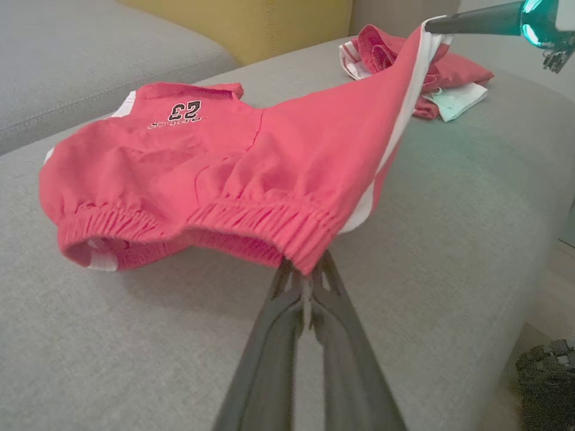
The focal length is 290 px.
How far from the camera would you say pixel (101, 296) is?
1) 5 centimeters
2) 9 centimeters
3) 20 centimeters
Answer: 3
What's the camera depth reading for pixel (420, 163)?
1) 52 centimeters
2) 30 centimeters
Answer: 2
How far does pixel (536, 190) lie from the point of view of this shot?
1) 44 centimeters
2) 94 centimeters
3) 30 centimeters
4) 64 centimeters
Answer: 3
